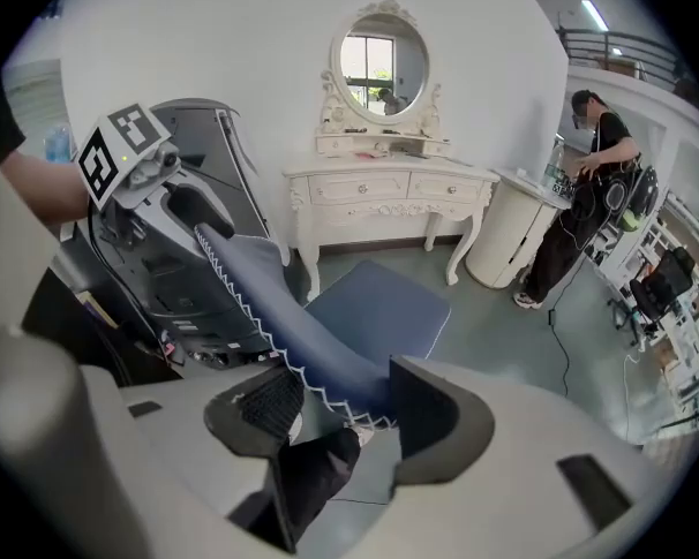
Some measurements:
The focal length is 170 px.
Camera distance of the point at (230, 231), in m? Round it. 0.20
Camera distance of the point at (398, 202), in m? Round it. 0.69
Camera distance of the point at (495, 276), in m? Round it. 1.03
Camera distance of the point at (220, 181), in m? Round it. 0.38
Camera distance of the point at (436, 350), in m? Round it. 0.87
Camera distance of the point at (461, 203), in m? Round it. 0.70
